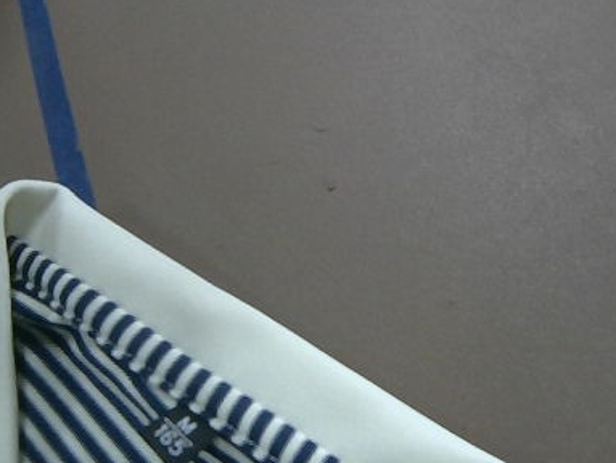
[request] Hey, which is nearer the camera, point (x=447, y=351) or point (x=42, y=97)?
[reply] point (x=447, y=351)
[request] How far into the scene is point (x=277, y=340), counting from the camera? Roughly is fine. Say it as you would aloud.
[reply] one hundred ninety millimetres
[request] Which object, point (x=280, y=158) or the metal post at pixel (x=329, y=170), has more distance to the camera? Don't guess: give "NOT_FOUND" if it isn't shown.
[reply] NOT_FOUND
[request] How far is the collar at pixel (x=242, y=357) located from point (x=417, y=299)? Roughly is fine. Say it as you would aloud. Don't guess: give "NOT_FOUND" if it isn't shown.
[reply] forty-nine millimetres
